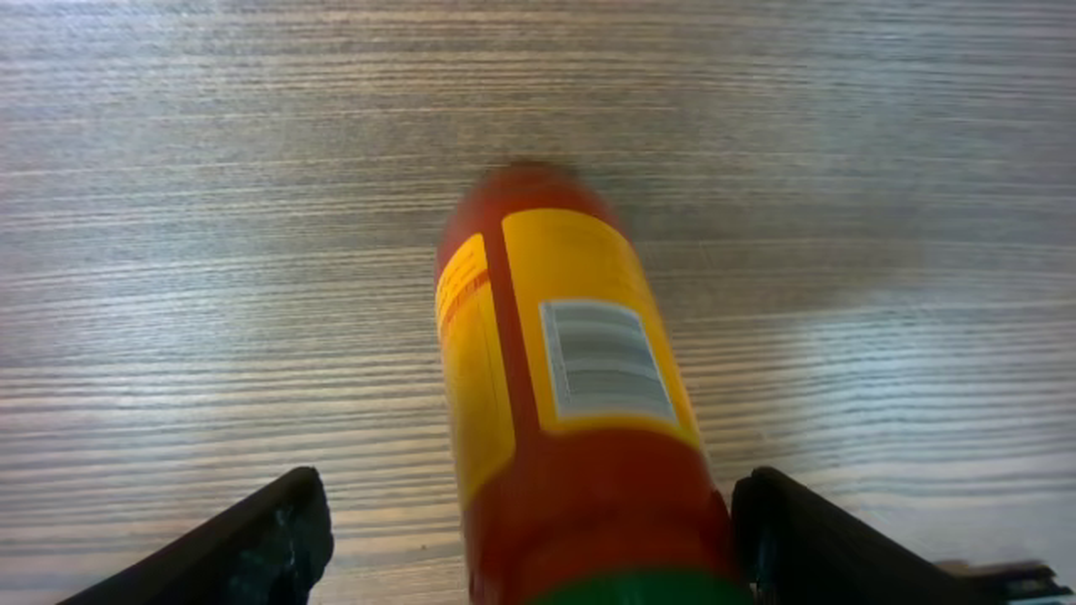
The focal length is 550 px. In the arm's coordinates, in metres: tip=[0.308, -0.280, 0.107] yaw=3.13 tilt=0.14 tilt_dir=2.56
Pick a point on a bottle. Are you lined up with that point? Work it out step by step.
Bottle: at (596, 518)
Spot straight below the gripper: (500, 233)
Error right in the image: about 0.007 m
Error up in the image: about 0.014 m, after correcting for the viewing angle (in raw pixels, the point is below the landing spot)
Image right, in the arm's axes = (cos(yaw), sin(yaw)) = (cos(3.13), sin(3.13)) = (-1.000, 0.012)
Image up, in the arm's axes = (-sin(yaw), cos(yaw)) = (-0.012, -1.000)
Move = error right * image right + error up * image up = 0.007 * (-1.000, 0.012) + 0.014 * (-0.012, -1.000) = (-0.007, -0.014) m
Target = tip + move = (0.308, -0.280) + (-0.007, -0.014) = (0.301, -0.294) m
Length of the move = sqrt((-0.007)^2 + (-0.014)^2) = 0.016 m
Lined up (within 0.02 m)? 0.016 < 0.02, so yes
